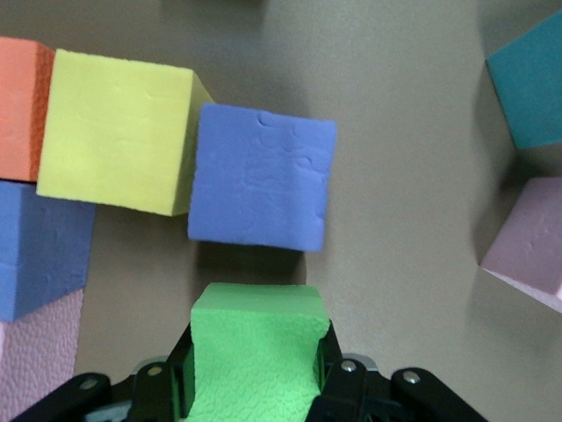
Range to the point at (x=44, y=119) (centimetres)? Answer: 14.8cm.
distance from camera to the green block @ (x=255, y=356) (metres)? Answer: 0.136m.
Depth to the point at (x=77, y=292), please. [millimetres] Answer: 201mm.
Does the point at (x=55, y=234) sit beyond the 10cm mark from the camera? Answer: Yes.
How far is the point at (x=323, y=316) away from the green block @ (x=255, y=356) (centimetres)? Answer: 3.2cm.
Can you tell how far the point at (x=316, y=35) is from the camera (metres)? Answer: 0.201m.
